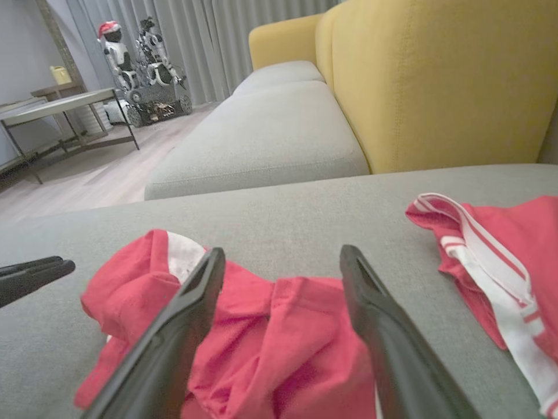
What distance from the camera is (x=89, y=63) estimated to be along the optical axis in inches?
144.13

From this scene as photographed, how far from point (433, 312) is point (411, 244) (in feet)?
0.279

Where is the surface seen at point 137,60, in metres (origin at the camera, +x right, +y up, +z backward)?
(-1.608, 1.684, -3.333)

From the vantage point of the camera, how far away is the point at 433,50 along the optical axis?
19.03 inches

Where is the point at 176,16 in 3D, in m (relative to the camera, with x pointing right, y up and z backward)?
(-1.183, 2.217, -3.410)

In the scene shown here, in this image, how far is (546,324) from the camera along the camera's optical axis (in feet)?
0.521

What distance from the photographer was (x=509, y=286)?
189 mm

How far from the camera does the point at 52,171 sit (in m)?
2.254

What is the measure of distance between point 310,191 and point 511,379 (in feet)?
1.032

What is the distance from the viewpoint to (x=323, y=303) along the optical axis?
0.554ft

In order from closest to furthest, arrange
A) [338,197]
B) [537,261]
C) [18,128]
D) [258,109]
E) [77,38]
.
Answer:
[537,261]
[338,197]
[258,109]
[18,128]
[77,38]

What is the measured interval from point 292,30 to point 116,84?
8.171 feet

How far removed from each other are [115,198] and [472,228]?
1.681m

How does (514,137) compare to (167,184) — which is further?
(167,184)

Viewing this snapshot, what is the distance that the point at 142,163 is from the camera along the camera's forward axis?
2.047 m

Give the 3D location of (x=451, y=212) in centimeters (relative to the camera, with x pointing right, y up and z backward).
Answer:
(15.5, -0.2, -25.6)

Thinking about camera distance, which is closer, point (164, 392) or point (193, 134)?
point (164, 392)

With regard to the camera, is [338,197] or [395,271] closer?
[395,271]

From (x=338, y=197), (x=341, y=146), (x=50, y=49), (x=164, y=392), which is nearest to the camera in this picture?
(x=164, y=392)

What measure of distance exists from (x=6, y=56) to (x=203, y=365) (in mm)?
3715

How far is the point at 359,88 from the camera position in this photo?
780 millimetres

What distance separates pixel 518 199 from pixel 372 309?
1.218 ft

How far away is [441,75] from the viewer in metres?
0.498
